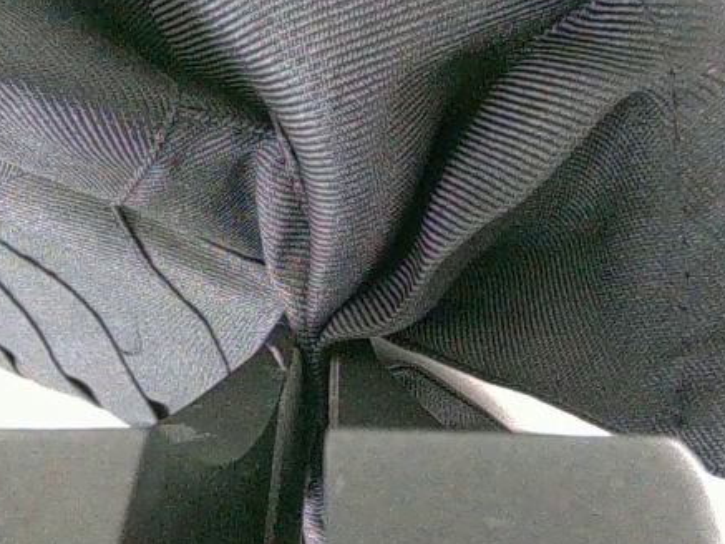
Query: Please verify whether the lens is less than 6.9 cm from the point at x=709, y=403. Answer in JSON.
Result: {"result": false}
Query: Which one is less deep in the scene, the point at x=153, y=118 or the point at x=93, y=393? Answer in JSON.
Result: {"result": "point at x=153, y=118"}
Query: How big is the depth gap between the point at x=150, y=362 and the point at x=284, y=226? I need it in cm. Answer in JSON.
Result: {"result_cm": 8.3}
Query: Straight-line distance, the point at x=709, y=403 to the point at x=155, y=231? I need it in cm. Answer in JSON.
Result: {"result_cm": 11.2}
